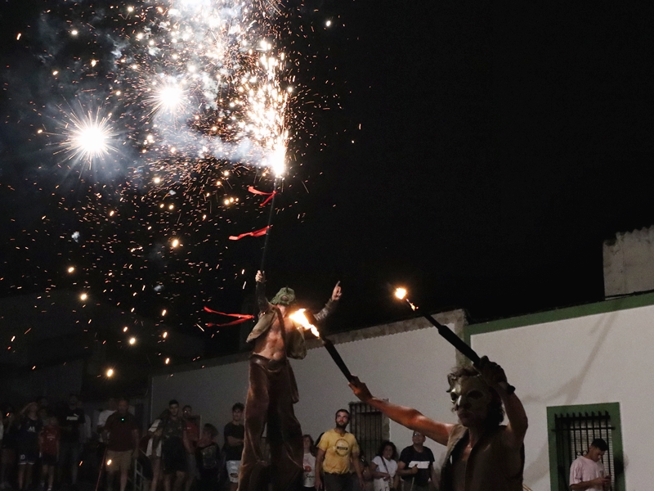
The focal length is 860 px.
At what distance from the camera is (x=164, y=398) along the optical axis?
2170cm

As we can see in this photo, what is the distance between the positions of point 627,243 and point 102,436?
9.64m

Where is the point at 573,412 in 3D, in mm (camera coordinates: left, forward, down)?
(-3314, 11706, 2250)

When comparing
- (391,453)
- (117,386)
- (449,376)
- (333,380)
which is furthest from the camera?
(117,386)

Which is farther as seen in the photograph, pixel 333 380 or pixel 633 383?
pixel 333 380

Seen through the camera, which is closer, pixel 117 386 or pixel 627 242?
pixel 627 242

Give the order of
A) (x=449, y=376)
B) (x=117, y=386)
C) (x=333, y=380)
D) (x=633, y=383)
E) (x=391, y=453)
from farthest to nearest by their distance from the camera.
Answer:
(x=117, y=386), (x=333, y=380), (x=391, y=453), (x=633, y=383), (x=449, y=376)

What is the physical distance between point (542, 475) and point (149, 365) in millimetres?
13527

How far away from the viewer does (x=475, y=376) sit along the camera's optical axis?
143 inches

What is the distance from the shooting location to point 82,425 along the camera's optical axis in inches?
607

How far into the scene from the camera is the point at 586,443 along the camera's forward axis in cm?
1170

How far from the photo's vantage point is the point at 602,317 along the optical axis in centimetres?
1156

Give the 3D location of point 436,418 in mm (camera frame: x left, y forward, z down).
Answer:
(-1749, 13799, 2754)

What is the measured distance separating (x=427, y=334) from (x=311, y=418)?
145 inches

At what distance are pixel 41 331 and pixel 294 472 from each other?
20.8m

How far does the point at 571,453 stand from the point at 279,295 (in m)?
5.42

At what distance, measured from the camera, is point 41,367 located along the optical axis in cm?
2577

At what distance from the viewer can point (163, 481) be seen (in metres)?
14.0

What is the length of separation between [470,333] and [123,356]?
1386cm

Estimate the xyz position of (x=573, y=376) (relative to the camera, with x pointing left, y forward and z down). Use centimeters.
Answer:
(-334, 1178, 178)

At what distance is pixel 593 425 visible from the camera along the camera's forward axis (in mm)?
11524

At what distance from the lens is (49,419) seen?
14.1 m
